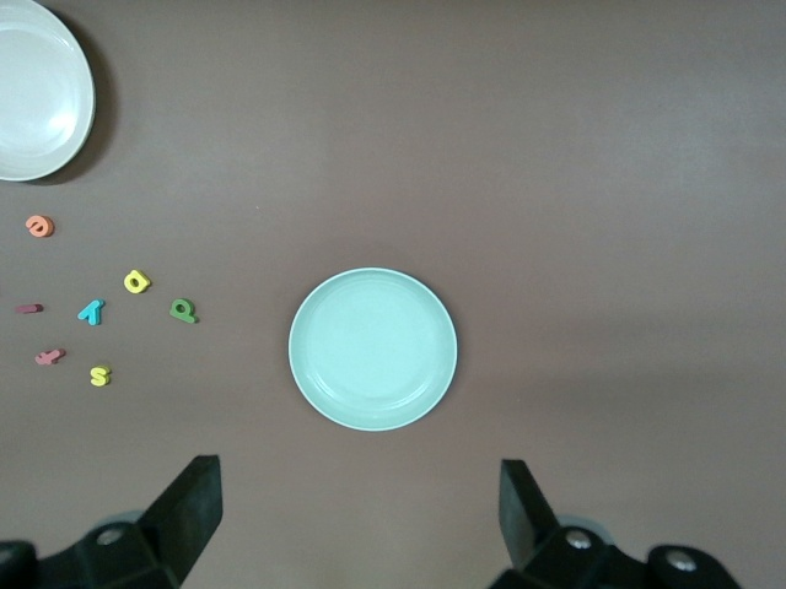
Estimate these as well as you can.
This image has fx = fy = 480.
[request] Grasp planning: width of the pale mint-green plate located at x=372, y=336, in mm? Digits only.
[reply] 198
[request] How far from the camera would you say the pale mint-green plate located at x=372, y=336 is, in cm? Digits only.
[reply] 57.8
